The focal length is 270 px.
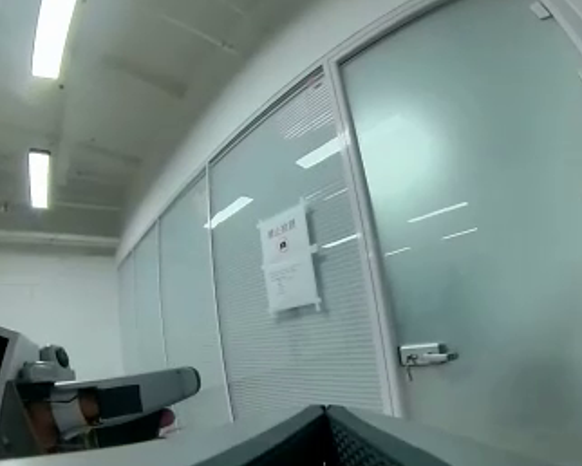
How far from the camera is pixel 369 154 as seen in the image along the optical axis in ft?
3.327

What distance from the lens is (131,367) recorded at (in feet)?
11.139

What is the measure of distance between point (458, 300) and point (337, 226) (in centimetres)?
52.9

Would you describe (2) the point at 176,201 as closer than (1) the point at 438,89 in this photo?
No

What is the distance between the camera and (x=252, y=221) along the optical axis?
1472mm

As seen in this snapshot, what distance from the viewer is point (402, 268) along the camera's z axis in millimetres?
850

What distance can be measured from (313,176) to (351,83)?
44.2cm

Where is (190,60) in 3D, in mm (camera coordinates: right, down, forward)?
(-988, -1667, 2457)

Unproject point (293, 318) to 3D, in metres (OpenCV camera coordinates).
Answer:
(0.006, 0.376, 1.161)

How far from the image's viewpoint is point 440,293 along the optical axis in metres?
0.741

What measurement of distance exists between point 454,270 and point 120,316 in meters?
4.755

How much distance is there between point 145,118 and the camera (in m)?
3.041

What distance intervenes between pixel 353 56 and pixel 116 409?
140.8 cm

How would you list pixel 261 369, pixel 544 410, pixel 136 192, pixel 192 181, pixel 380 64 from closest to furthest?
pixel 544 410
pixel 380 64
pixel 261 369
pixel 192 181
pixel 136 192

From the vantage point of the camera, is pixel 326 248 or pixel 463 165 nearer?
pixel 463 165

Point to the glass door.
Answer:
[516, 241]

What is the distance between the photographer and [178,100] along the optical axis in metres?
2.810

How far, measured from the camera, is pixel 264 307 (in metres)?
1.308
